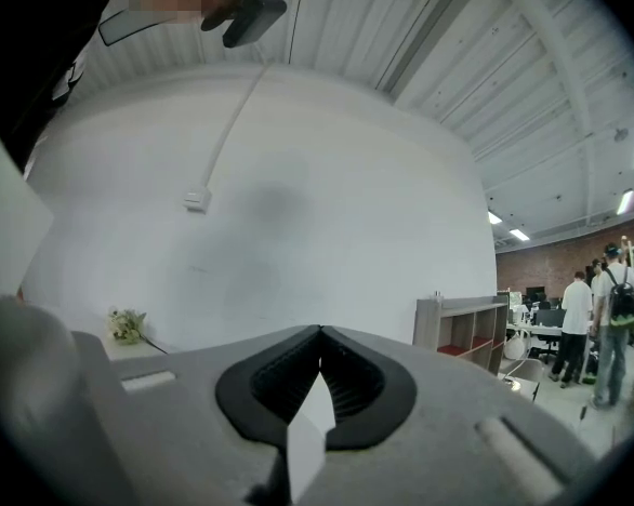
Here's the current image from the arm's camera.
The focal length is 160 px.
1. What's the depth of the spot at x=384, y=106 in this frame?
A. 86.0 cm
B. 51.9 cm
A
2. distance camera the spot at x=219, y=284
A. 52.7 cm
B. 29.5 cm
A
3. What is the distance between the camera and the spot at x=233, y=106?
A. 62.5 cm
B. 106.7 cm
A
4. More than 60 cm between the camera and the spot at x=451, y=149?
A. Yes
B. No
A
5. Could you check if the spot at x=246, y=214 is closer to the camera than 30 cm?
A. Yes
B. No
B
